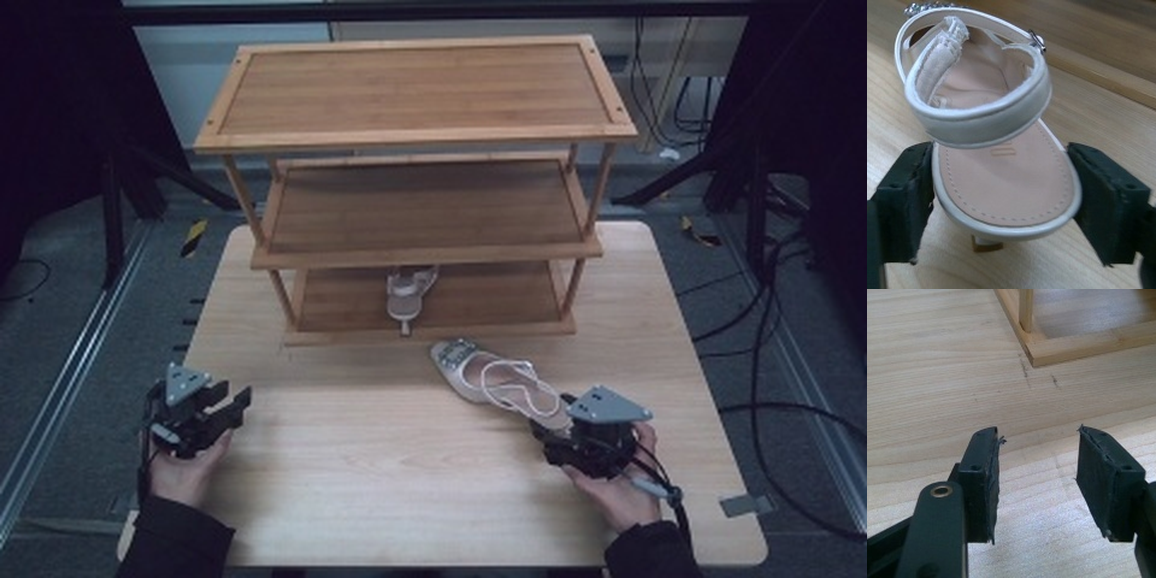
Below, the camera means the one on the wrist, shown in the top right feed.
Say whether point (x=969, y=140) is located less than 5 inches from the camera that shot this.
Yes.
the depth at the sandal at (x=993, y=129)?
7.8 centimeters.
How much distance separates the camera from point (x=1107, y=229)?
7.8 centimeters.
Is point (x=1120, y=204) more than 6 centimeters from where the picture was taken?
Yes.
